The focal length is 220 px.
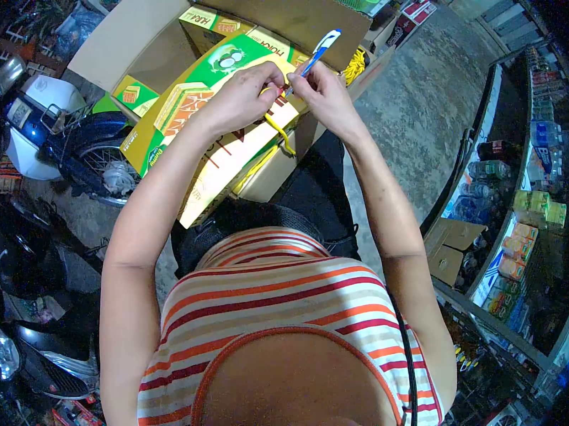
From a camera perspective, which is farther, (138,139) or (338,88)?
(138,139)

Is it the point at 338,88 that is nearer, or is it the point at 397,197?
the point at 338,88

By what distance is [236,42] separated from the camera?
0.288 meters

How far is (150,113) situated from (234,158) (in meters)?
0.181

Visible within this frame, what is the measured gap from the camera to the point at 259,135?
0.991 ft

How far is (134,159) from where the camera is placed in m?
0.301

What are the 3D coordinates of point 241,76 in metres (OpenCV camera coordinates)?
(-0.051, -0.169, 0.228)

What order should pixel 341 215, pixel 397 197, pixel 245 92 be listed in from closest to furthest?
pixel 245 92, pixel 397 197, pixel 341 215

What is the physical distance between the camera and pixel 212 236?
424mm

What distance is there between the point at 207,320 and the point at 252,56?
37.7 cm

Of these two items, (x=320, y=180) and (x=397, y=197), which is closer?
(x=397, y=197)

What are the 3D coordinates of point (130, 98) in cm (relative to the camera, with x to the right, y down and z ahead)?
(-33.8, -26.2, 34.9)

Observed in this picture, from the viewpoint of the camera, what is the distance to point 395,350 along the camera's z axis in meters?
0.153

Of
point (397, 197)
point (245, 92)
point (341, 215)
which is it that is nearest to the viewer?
point (245, 92)

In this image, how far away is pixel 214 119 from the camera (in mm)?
230

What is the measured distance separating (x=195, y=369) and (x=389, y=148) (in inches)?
46.26

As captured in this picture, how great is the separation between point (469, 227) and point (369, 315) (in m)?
0.845

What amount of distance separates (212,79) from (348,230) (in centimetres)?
40.6

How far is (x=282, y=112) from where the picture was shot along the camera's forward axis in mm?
302

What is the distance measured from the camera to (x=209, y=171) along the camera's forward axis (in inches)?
12.08

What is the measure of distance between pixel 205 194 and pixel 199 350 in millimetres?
222

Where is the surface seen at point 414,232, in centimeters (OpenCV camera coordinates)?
(19.8, 2.7, 29.0)

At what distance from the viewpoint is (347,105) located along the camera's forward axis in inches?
9.93
